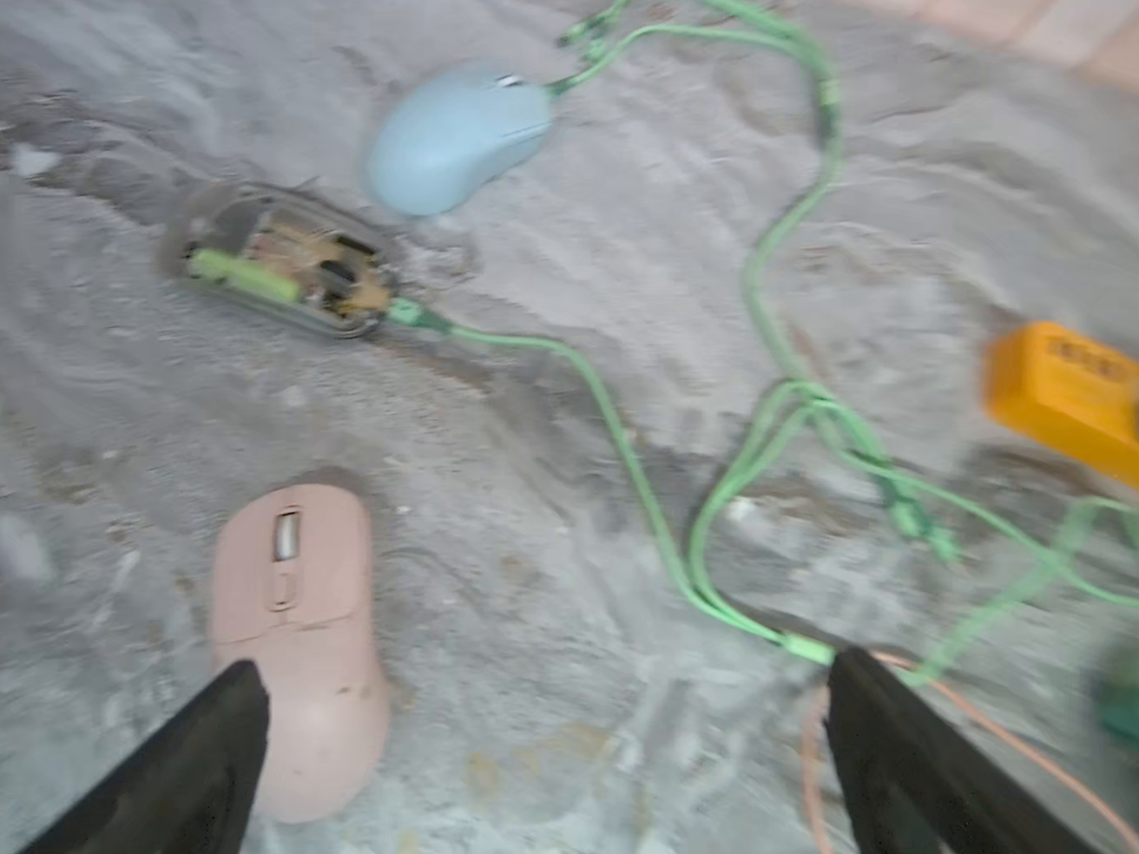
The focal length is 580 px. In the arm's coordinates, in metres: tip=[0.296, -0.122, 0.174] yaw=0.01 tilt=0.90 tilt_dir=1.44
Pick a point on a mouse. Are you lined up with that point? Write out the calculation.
Mouse: pixel (294, 546)
Going straight down, the gripper lands at: (482, 645)
Error right in the image ≈ -0.074 m
Error up in the image ≈ 0.033 m
Image right, in the arm's axes = (cos(yaw), sin(yaw)) = (cos(0.01), sin(0.01)) = (1.000, 0.010)
Image up, in the arm's axes = (-sin(yaw), cos(yaw)) = (-0.010, 1.000)
Move = error right · image right + error up · image up = -0.074 · (1.000, 0.010) + 0.033 · (-0.010, 1.000) = (-0.074, 0.032) m
Target = tip + move = (0.296, -0.122) + (-0.074, 0.032) = (0.222, -0.090) m
Length of the move = √((-0.074)² + 0.032²) = 0.081 m
Lined up (within 0.02 m)? 0.081 ≥ 0.02, so no
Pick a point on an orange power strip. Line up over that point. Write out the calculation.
Orange power strip: pixel (1069, 390)
Going straight down, the gripper lands at: (482, 645)
Error right in the image ≈ 0.289 m
Error up in the image ≈ 0.105 m
Image right, in the arm's axes = (cos(yaw), sin(yaw)) = (cos(0.01), sin(0.01)) = (1.000, 0.010)
Image up, in the arm's axes = (-sin(yaw), cos(yaw)) = (-0.010, 1.000)
Move = error right · image right + error up · image up = 0.289 · (1.000, 0.010) + 0.105 · (-0.010, 1.000) = (0.288, 0.108) m
Target = tip + move = (0.296, -0.122) + (0.288, 0.108) = (0.584, -0.014) m
Length of the move = √(0.288² + 0.108²) = 0.308 m
Lined up before the move (within 0.02 m)? 0.308 ≥ 0.02, so no
